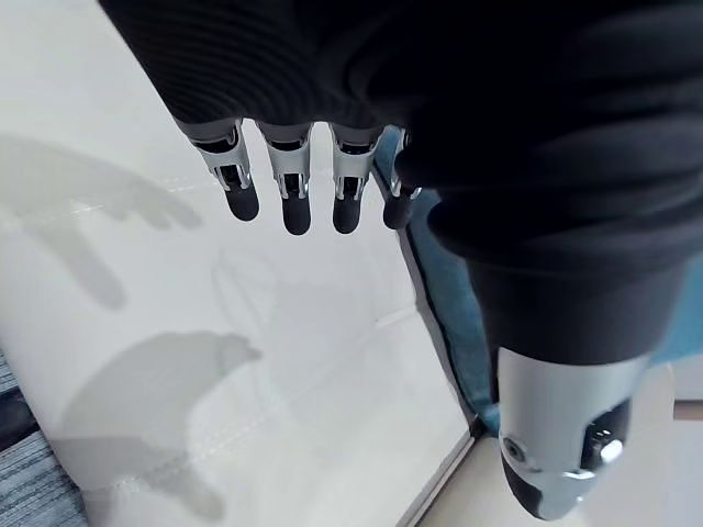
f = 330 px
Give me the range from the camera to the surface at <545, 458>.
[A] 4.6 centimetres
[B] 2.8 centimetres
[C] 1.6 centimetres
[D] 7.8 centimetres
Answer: [D]
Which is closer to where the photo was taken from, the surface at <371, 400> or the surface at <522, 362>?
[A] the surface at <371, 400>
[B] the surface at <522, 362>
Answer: [B]
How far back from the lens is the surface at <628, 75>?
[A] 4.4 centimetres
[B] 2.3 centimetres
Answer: [A]
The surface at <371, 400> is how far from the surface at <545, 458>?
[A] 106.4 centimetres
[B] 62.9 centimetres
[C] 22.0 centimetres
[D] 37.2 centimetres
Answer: [D]
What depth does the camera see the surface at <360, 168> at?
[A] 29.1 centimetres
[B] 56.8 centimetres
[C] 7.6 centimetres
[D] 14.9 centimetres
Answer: [D]
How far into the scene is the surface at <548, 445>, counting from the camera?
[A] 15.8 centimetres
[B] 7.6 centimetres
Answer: [B]
